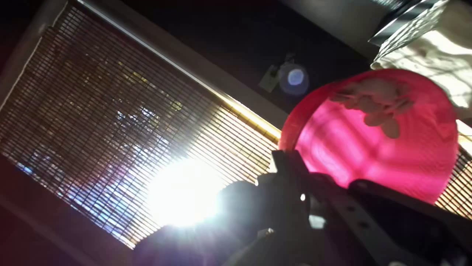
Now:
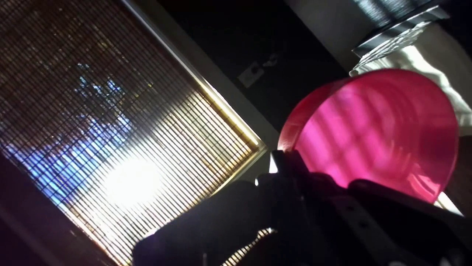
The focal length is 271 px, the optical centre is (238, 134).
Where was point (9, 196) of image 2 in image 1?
[77, 239]
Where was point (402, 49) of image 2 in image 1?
[422, 36]
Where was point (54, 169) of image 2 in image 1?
[110, 206]
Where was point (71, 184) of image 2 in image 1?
[127, 218]
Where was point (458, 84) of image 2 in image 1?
out of view
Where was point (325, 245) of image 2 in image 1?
on the gripper
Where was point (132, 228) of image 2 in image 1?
hidden
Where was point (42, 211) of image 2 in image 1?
[107, 247]
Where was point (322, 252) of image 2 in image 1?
on the gripper
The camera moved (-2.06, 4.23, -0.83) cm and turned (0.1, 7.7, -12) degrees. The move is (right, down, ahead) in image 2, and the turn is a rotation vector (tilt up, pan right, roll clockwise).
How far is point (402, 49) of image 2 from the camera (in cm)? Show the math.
In image 1: (422, 36)
Lens distortion: small
Without the rotation = (422, 36) rotated by (-0.1, -7.7, 12) degrees = (388, 78)
Shift in y = 78 - 49 = 29 px
Pixels from centre = 78 - 134 = -56 px
Depth = (focal length * move down - pixels from centre * move ahead) / shift = (271 * 4.23 - (-56) * (-0.83)) / 29 = (1146.33 - 46.48) / 29 = 1099.85 / 29 = 37.9 cm
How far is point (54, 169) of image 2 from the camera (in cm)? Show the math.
In image 1: (110, 206)
Lens distortion: small
Without the rotation = (110, 206) rotated by (-0.1, -7.7, 12) degrees = (49, 178)
Shift in y = 178 - 169 = 9 px, too small to triangulate
Depth ~ 121.6 cm
